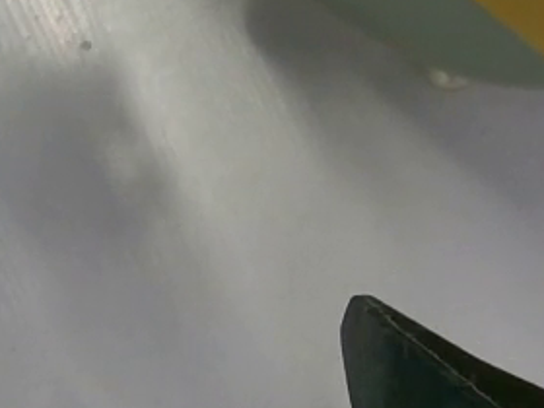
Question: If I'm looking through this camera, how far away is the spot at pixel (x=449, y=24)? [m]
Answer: Roughly 0.254 m.

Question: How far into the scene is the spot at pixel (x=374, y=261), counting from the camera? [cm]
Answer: Roughly 31.3 cm.

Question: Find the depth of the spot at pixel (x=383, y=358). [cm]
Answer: It's about 12.8 cm away.

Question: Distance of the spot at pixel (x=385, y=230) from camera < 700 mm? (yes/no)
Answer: Yes

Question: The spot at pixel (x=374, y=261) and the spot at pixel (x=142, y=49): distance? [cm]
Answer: I'd say 12.8 cm.

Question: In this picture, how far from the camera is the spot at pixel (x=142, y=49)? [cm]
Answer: 31.7 cm.

